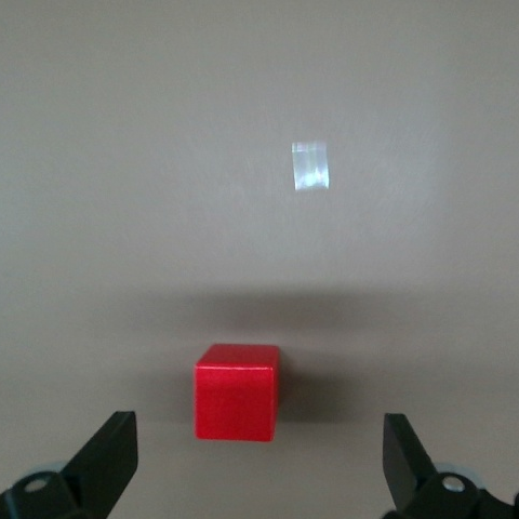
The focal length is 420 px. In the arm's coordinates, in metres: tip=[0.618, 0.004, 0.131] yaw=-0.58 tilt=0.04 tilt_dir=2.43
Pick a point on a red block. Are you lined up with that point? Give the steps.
Red block: at (235, 373)
Where the gripper would land: (281, 333)
Error right in the image ~ -0.026 m
Error up in the image ~ -0.012 m
Image right, in the arm's axes = (cos(yaw), sin(yaw)) = (cos(-0.58), sin(-0.58)) = (0.836, -0.548)
Image up, in the arm's axes = (-sin(yaw), cos(yaw)) = (0.548, 0.836)
Move = error right * image right + error up * image up = -0.026 * (0.836, -0.548) + (-0.012) * (0.548, 0.836) = (-0.028, 0.004) m
Target = tip + move = (0.618, 0.004) + (-0.028, 0.004) = (0.590, 0.008) m
Distance to move = sqrt((-0.028)**2 + 0.004**2) = 0.028 m
Lined up (within 0.02 m)? 0.028 >= 0.02, so no
